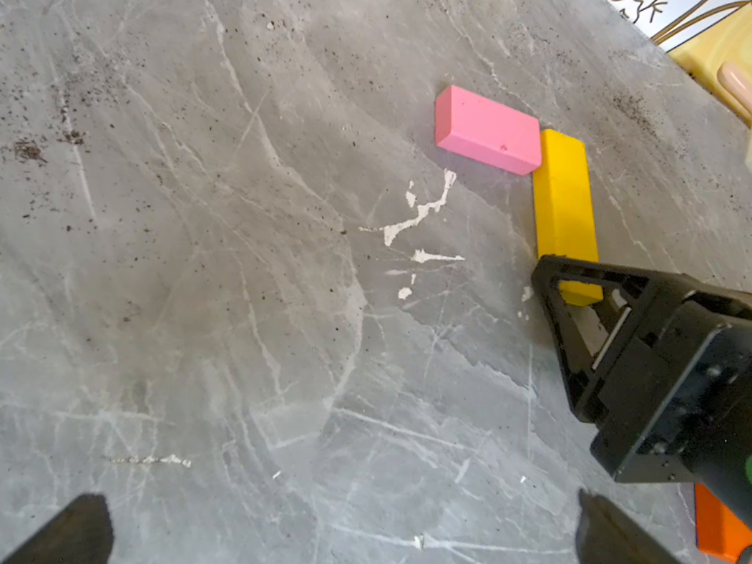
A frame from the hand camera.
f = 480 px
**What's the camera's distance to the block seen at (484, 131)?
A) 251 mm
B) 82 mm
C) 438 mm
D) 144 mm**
A)

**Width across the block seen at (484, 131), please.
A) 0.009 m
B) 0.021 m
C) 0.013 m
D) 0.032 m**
D)

